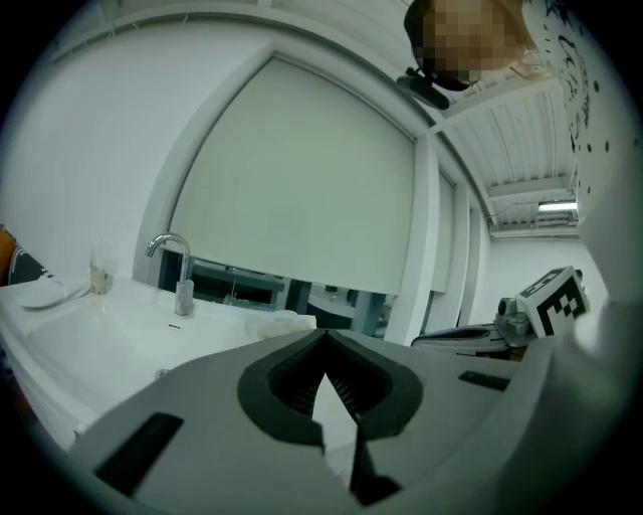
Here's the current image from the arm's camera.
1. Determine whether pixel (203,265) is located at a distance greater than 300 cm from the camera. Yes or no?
No.
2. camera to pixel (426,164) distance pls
Approximately 110.6 cm.
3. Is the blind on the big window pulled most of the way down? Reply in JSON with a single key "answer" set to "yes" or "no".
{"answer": "yes"}
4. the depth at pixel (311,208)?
Approximately 81.4 cm.
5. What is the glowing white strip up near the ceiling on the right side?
It is a ceiling light that is switched on.
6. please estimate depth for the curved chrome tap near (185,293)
Approximately 35.0 cm.
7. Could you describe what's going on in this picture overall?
This is a wide fisheye view of a bright, mostly white room, with a white sink on the left and a large window behind it covered by a pale blind. A grey device with a dark opening fills the foreground, and a person with a blurred face is leaning in at the top. On the right there is a block with a black-and-white pattern.
